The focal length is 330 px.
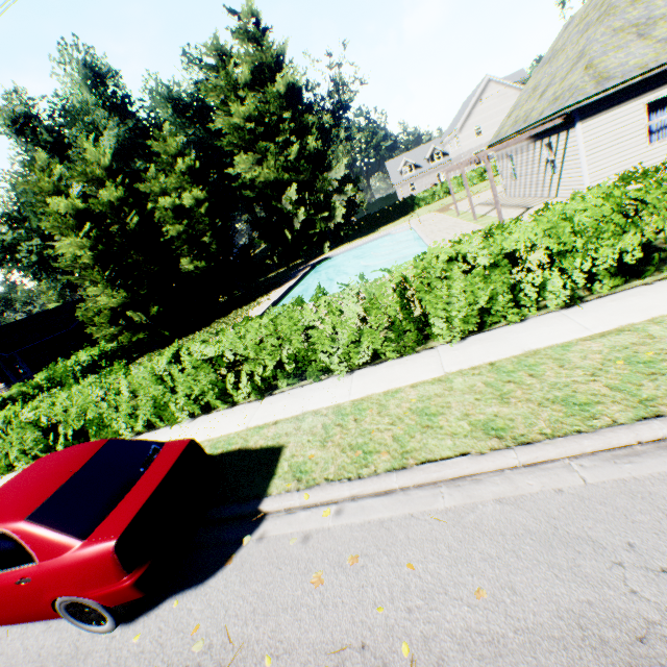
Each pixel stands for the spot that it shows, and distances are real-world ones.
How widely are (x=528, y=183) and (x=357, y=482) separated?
20.0 m

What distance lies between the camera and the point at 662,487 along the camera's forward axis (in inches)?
114

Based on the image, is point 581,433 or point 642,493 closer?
point 642,493

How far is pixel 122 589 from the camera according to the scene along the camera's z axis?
341cm

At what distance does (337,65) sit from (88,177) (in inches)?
941

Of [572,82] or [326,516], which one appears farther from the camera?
[572,82]

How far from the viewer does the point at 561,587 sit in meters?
2.54

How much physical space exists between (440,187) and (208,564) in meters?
47.7

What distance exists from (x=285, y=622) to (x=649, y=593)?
2905 millimetres

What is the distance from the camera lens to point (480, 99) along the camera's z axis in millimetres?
46250

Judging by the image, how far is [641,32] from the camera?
1223cm

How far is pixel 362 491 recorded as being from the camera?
13.5ft

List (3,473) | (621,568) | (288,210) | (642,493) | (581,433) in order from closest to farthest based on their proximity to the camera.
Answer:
(621,568)
(642,493)
(581,433)
(3,473)
(288,210)

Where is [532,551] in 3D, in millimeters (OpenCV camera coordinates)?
(1689, 1858, 2838)

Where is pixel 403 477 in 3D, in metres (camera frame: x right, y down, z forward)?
(0.84, 1.72, 3.96)

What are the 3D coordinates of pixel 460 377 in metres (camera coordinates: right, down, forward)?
(2.04, 0.71, 5.37)

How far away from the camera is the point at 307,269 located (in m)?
30.2

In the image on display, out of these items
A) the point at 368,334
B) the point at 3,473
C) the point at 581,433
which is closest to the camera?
the point at 581,433

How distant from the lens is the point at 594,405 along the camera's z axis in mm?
3816

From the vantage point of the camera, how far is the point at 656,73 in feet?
37.0

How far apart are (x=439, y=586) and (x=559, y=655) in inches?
34.7

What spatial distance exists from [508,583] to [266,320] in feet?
19.6

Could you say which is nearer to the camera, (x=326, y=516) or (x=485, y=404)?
(x=326, y=516)
